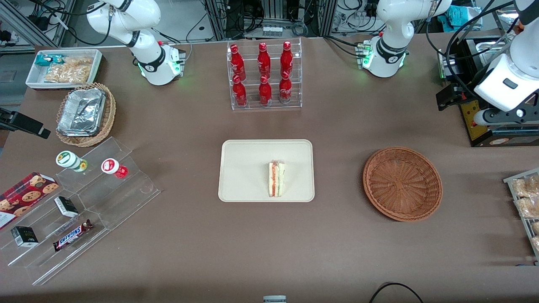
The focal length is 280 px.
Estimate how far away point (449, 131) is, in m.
1.147
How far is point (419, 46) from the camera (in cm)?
131.8
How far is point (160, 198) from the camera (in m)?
1.100
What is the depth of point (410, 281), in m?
0.945
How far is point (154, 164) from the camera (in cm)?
115.4
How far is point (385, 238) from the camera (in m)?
0.999
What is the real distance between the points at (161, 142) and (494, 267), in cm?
133.1
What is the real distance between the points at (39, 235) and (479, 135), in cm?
175.0
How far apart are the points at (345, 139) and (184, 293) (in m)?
0.838
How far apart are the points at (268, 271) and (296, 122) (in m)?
0.603
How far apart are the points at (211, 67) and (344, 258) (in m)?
1.021
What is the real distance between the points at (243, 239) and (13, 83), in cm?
265.2
